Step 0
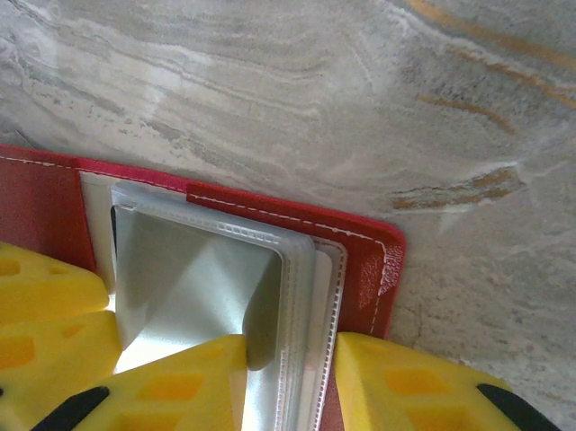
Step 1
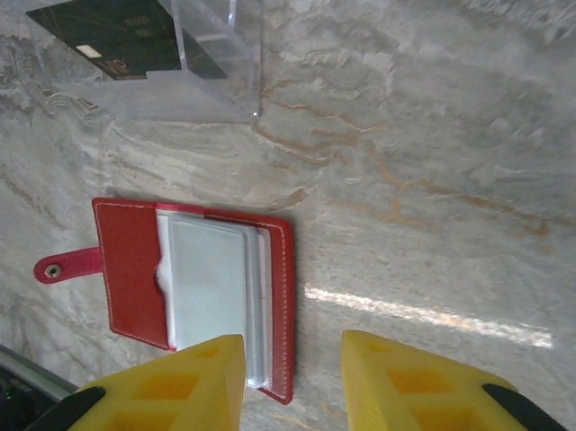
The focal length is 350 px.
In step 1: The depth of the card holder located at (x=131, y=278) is 24.3 centimetres.
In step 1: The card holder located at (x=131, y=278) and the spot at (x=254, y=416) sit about 12.3 centimetres from each other.
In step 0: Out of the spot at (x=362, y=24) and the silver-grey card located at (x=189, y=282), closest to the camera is the spot at (x=362, y=24).
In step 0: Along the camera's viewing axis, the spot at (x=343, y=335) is 8.6 centimetres out.
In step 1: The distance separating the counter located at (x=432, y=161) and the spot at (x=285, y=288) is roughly 9.2 centimetres.
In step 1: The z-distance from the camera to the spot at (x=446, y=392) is 6.2 centimetres.
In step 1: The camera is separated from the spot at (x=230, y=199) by 19.3 centimetres.
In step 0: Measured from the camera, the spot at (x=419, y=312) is 8.3 centimetres away.
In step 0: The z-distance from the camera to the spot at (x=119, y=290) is 10.6 centimetres.
